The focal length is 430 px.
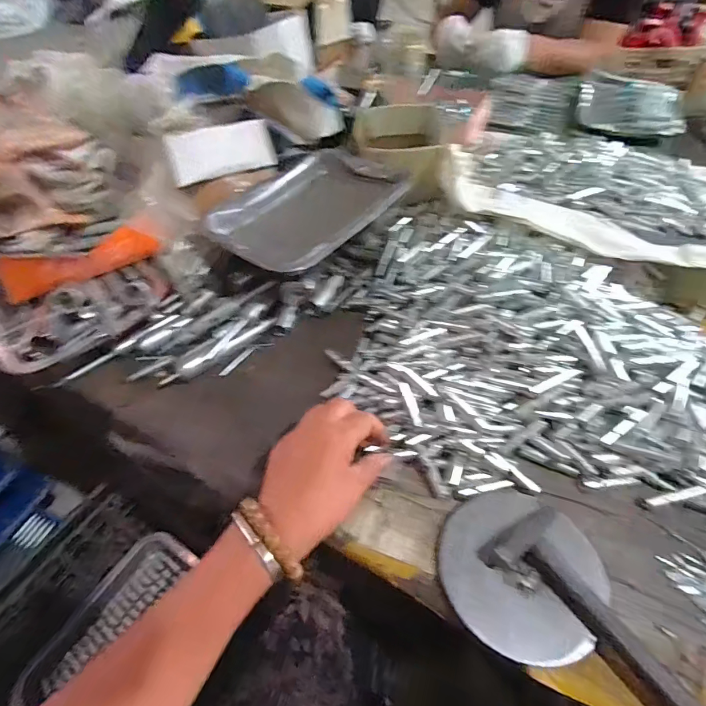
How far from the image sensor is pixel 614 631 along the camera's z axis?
320mm

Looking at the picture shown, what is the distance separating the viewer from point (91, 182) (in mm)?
501

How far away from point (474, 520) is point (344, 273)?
0.366 meters

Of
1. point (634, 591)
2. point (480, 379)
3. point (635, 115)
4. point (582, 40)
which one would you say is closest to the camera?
point (634, 591)

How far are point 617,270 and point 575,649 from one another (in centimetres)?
44.5

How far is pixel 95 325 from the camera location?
491 millimetres

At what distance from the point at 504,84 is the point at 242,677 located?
1.158m

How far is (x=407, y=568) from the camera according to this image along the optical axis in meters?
0.355

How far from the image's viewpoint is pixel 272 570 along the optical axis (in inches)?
12.06

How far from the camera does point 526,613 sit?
1.080 ft

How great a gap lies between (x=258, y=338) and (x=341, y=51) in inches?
32.87

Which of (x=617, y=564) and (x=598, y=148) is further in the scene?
(x=598, y=148)

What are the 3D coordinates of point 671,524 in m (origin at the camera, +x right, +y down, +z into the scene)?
(0.279, 0.151, 0.375)

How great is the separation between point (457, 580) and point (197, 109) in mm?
641

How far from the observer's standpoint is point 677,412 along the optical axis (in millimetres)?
403

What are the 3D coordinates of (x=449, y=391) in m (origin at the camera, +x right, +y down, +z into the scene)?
(0.098, 0.039, 0.434)

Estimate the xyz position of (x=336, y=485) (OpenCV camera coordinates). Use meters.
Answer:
(-0.013, 0.109, 0.352)

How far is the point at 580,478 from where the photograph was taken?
40.2cm

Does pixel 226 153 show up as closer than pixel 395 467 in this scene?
No

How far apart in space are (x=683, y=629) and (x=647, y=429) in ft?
0.527

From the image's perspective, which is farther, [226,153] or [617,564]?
[226,153]

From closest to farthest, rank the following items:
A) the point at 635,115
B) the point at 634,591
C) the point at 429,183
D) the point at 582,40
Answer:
the point at 634,591, the point at 429,183, the point at 635,115, the point at 582,40

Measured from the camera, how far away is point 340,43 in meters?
0.980
